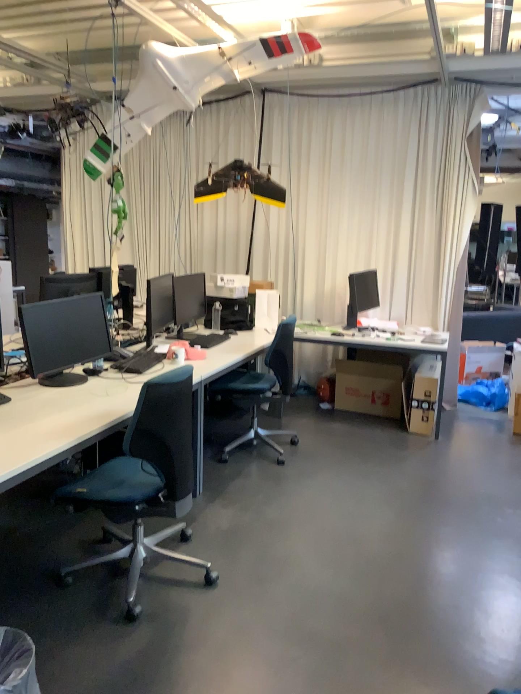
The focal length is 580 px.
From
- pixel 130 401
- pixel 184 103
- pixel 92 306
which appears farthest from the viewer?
pixel 184 103

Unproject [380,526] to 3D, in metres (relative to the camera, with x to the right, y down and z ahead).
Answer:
(0.64, 0.97, 3.10)

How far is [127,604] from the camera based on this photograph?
7.64 ft

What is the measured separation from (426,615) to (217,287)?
318 centimetres

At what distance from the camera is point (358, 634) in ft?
7.40

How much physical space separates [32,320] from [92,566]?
1233 millimetres

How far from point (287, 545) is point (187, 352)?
1.42 m

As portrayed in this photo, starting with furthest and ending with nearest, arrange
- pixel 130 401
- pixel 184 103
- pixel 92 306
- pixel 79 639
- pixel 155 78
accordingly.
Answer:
pixel 184 103 → pixel 155 78 → pixel 92 306 → pixel 130 401 → pixel 79 639

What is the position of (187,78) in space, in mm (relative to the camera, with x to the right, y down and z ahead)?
(-492, -1764, 3824)

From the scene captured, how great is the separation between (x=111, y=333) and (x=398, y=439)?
7.60 feet

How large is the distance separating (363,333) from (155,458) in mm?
2720

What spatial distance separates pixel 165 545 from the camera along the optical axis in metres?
2.77

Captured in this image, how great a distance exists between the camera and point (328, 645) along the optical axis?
7.17 feet

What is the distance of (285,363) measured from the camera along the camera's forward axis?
4.38 m

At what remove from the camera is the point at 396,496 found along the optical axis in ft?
11.4

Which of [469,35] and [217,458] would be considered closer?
[217,458]

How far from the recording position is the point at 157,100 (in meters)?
3.90

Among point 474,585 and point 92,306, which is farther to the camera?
point 92,306

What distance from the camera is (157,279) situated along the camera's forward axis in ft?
12.1

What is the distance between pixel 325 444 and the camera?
14.1 feet

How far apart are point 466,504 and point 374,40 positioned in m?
3.39

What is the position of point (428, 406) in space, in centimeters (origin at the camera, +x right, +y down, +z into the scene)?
(131, 48, 453)

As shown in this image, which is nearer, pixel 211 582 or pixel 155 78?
pixel 211 582
